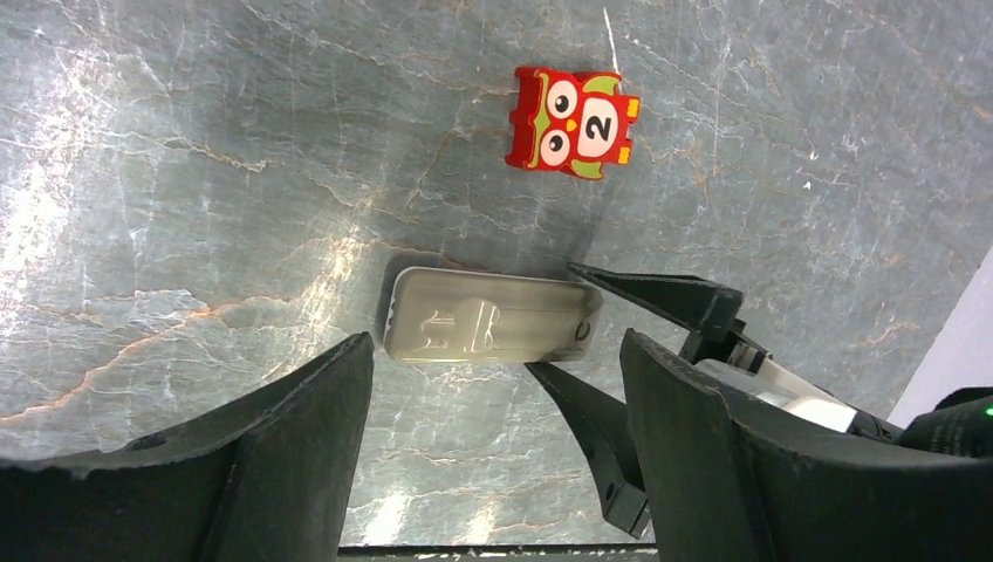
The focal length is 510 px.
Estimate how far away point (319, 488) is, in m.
0.104
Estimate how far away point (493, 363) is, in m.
0.305
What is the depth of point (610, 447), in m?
0.232
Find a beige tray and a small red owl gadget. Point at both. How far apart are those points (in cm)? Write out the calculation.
Beige tray: at (470, 316), depth: about 25.6 cm
Small red owl gadget: at (574, 116), depth: about 25.2 cm
Gap in the image plane: about 11.3 cm
Depth gap = 25.6 - 25.2 = 0.4 cm
Total distance = sqrt(gap in the image plane^2 + depth gap^2) = sqrt(11.3^2 + 0.4^2) = 11.3 cm
